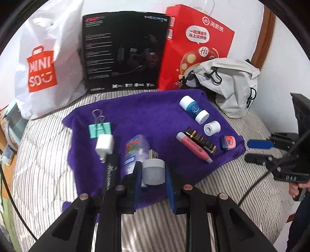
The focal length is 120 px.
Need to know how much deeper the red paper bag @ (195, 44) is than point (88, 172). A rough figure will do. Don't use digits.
Seventy-eight millimetres.
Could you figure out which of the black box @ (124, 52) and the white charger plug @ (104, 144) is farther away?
The black box.
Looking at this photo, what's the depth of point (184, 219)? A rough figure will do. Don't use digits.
One hundred forty-nine millimetres.
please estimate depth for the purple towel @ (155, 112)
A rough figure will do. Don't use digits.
Two hundred seventy-nine millimetres.
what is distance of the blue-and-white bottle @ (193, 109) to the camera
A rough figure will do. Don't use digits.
Two hundred sixty-five millimetres.
